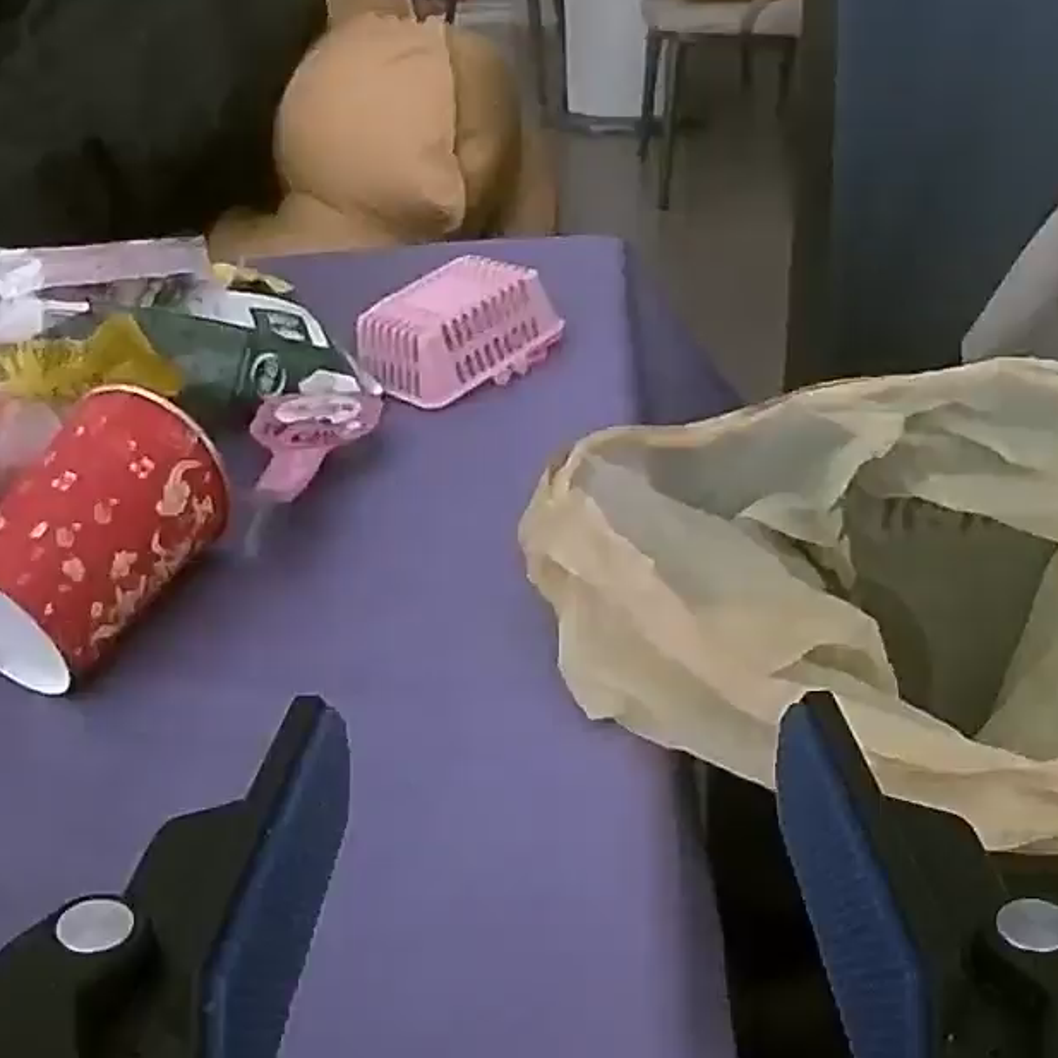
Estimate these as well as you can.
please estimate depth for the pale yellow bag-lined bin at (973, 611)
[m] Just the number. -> 0.405
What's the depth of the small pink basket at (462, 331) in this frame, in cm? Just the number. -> 43.1
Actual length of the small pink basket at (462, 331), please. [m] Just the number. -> 0.087
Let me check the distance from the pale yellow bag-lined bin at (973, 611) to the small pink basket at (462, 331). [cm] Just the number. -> 23.8
